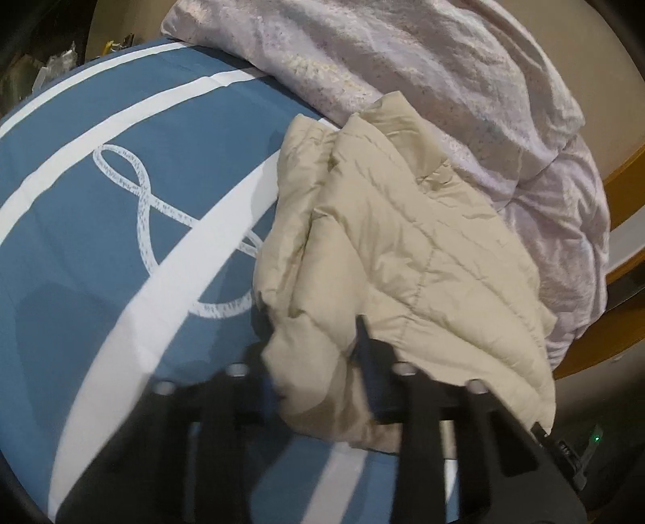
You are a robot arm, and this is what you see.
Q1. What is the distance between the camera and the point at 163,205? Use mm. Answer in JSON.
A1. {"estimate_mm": 125}

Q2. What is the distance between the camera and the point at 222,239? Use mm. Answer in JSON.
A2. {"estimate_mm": 139}

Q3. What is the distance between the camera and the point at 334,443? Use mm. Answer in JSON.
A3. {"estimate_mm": 119}

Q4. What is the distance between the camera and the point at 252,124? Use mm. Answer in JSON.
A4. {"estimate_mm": 198}

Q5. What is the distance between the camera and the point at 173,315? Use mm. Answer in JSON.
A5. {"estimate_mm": 106}

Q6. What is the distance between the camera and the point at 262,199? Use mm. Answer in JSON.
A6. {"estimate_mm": 168}

